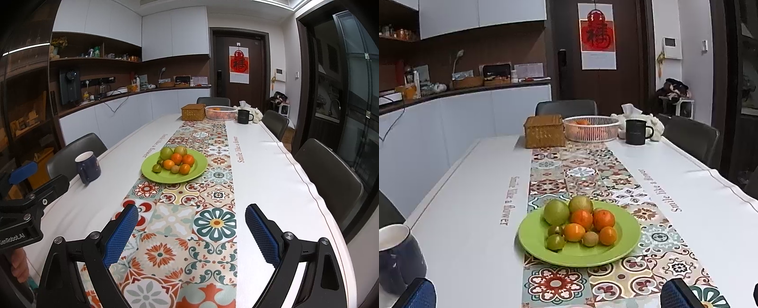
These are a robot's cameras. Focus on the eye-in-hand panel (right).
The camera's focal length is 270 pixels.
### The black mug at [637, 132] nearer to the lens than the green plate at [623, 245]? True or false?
False.

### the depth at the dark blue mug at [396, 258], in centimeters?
30.7

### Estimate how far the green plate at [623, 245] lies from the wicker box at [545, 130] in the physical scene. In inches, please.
27.7

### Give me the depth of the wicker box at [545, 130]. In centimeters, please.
105.7

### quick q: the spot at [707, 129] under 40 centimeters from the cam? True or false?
False.

